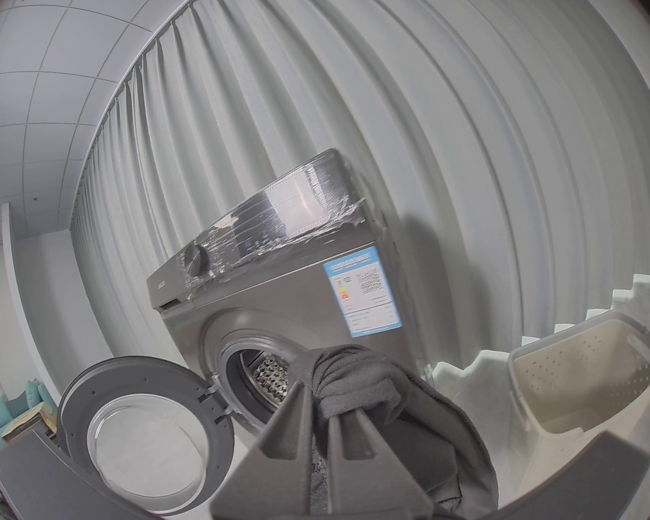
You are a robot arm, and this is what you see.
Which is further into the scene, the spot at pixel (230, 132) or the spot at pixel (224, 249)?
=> The spot at pixel (230, 132)
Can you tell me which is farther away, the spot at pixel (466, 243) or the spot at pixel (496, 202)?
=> The spot at pixel (466, 243)
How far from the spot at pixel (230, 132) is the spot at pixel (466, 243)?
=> ~1121 mm
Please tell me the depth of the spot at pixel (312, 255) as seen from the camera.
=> ~267 mm
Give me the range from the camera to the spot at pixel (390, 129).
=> ~655 mm
